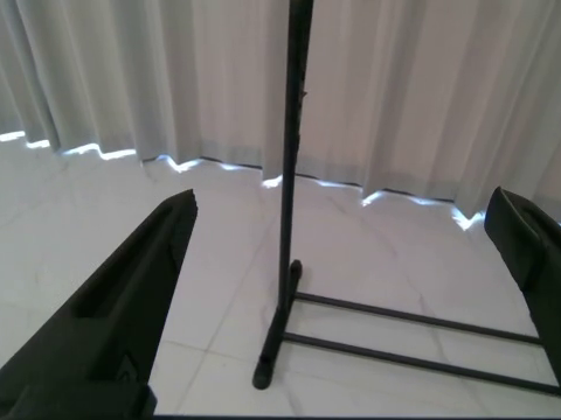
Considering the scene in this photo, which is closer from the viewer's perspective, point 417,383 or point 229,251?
point 417,383

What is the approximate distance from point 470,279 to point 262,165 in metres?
0.879

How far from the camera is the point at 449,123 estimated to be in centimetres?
133.2

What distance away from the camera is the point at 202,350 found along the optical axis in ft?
2.990

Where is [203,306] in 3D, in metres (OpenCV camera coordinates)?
(-0.199, 0.256, 1.024)

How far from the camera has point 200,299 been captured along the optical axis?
1.044 m

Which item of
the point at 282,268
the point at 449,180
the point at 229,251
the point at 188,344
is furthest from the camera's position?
the point at 449,180

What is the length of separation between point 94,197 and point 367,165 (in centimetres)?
101.5

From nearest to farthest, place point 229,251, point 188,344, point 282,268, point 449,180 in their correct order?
point 282,268
point 188,344
point 229,251
point 449,180

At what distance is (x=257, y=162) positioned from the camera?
1631mm

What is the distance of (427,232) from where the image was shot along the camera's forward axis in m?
1.344

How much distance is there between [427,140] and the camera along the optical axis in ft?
4.581

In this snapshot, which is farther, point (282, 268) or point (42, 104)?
point (42, 104)

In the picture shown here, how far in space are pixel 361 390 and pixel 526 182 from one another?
0.987m

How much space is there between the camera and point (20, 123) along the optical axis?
5.767ft

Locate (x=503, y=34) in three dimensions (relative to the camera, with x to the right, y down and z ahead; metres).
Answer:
(0.704, -0.558, 1.136)

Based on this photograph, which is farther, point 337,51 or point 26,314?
point 337,51

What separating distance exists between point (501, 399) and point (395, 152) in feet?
3.024

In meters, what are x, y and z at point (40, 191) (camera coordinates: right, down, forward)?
(-0.863, -0.066, 1.436)

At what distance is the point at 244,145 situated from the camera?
1.609m

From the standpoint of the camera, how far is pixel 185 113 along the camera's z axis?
5.159ft

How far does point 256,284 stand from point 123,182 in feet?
2.466

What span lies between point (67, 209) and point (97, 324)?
138.5 centimetres
